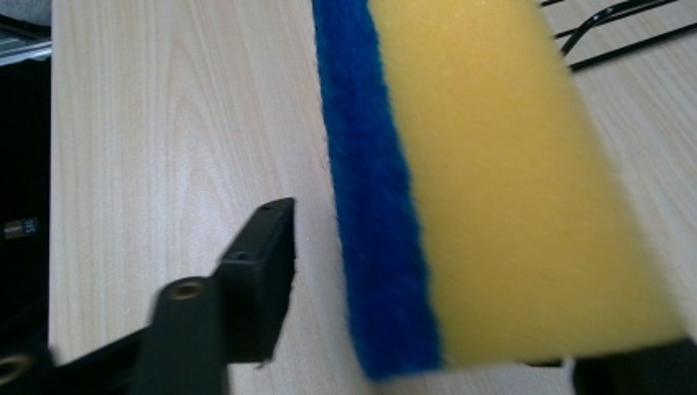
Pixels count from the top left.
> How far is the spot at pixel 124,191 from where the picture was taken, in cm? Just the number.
16.9
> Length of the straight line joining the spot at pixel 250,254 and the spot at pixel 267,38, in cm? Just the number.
16.0
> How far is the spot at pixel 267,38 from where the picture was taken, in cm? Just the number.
20.0
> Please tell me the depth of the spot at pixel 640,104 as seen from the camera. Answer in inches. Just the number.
6.8
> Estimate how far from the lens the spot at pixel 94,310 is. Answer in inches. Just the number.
5.8
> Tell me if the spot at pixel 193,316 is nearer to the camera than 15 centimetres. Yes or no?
yes
